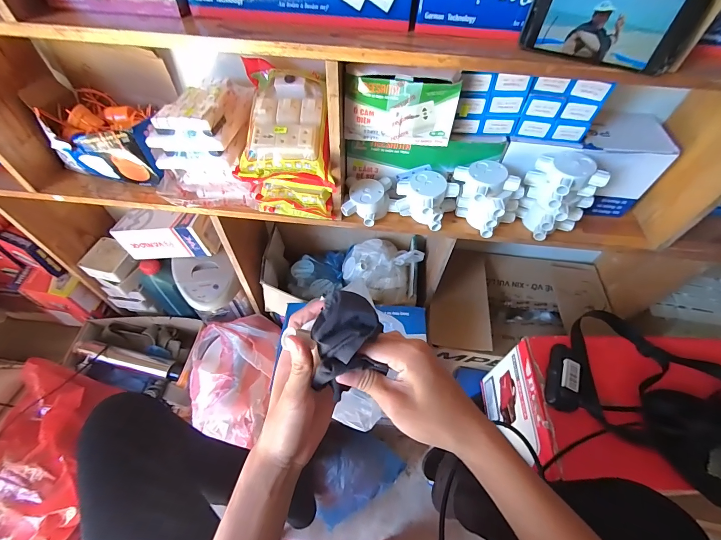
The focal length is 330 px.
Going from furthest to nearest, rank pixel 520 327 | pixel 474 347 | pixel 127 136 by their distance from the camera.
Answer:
pixel 520 327 → pixel 474 347 → pixel 127 136

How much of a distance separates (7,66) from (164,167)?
32.1cm

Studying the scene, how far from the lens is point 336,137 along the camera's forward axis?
1.633 ft

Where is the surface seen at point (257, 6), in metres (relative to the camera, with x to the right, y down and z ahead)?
(-0.136, -0.348, 0.433)

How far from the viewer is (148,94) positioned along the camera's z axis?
0.671 m

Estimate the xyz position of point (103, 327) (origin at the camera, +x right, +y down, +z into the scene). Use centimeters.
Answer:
(-81.8, 18.3, 104.5)

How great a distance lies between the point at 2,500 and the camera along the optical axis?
0.755 m

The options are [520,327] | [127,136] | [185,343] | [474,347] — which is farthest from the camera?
[185,343]

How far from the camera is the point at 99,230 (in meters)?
0.939

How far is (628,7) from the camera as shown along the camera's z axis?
1.175ft

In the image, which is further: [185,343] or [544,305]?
[185,343]

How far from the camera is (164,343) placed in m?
1.045

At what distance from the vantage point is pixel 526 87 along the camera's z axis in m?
0.494

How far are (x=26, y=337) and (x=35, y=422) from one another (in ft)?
1.854

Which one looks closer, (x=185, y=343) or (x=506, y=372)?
(x=506, y=372)

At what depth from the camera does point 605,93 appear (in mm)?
485

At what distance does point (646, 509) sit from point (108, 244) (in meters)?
1.256

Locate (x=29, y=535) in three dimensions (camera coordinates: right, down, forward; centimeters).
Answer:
(-73.8, 59.4, 73.3)

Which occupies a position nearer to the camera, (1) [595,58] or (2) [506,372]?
(1) [595,58]

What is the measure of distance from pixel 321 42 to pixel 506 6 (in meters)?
0.232

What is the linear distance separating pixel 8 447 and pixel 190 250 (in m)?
0.659

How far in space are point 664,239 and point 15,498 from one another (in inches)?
58.30

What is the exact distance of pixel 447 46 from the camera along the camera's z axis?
1.453ft
